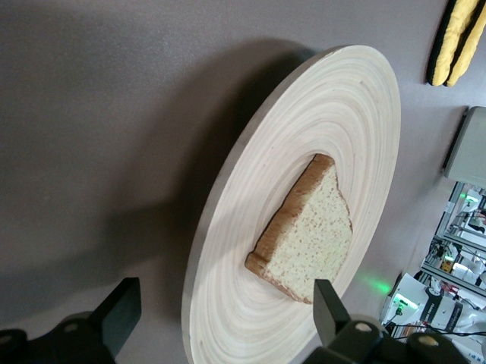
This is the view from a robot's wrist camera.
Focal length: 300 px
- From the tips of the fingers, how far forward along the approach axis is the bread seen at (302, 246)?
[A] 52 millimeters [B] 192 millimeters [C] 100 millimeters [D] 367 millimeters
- [C]
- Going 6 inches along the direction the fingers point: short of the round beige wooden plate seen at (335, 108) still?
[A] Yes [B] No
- [B]
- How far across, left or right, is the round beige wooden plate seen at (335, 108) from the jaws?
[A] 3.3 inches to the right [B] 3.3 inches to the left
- [A]
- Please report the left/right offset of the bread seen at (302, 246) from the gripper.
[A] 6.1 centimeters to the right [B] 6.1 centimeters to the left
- [A]
